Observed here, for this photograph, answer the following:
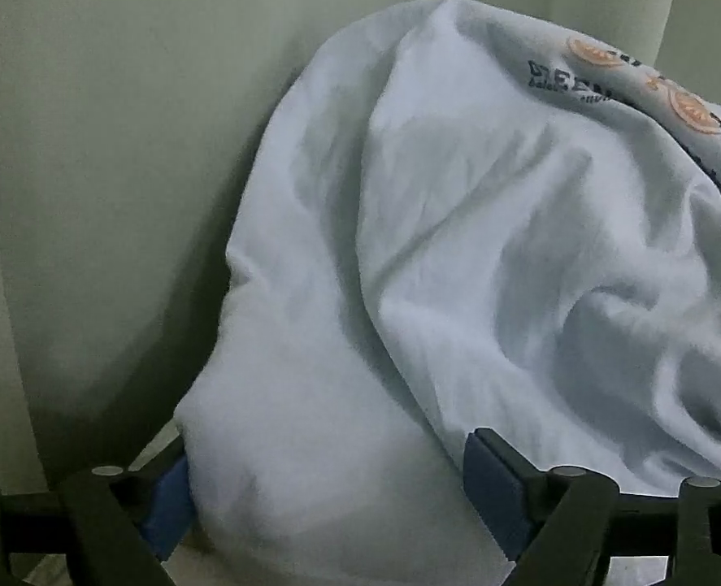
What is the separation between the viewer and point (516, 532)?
0.367ft

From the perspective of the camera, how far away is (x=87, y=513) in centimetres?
8.3

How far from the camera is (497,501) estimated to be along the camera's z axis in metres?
0.123

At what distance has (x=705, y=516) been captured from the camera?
0.260 feet

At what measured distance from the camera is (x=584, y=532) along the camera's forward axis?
0.083 m

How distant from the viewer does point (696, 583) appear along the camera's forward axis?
0.198 feet

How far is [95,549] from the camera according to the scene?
0.072 m

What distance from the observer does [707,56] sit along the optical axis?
32.3cm
